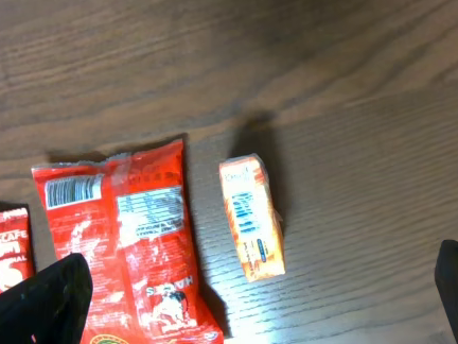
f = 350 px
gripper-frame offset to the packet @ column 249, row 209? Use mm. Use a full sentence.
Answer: The fingertips will meet the packet @ column 249, row 209 after a gripper-frame move of 4 mm to the left, 47 mm down and 103 mm forward.
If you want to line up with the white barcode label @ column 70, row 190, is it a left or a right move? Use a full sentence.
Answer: Aligning the TCP with the white barcode label @ column 70, row 190 requires a shift to the left.
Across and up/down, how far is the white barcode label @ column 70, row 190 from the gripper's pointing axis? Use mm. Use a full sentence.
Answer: The alignment correction needed for the white barcode label @ column 70, row 190 in the tool frame is 127 mm to the left and 51 mm down.
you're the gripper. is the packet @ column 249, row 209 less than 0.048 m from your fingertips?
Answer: no
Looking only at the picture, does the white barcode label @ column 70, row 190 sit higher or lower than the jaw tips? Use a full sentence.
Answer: In the picture, the white barcode label @ column 70, row 190 appears higher than the jaw tips.
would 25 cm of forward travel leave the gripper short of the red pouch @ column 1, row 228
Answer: no
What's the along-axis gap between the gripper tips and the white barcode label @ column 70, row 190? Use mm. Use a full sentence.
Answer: The forward offset of the white barcode label @ column 70, row 190 from the gripper's fingertips along the gripper's pointing direction is 130 mm.
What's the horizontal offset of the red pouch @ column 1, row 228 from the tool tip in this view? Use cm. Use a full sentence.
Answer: Measured left/right from the fingertips, the red pouch @ column 1, row 228 sits 19.3 cm to the left.
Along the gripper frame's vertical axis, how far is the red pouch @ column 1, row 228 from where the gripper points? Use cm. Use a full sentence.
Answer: The gripper's vertical error to the red pouch @ column 1, row 228, expressed in its own frame, is 8.9 cm down.
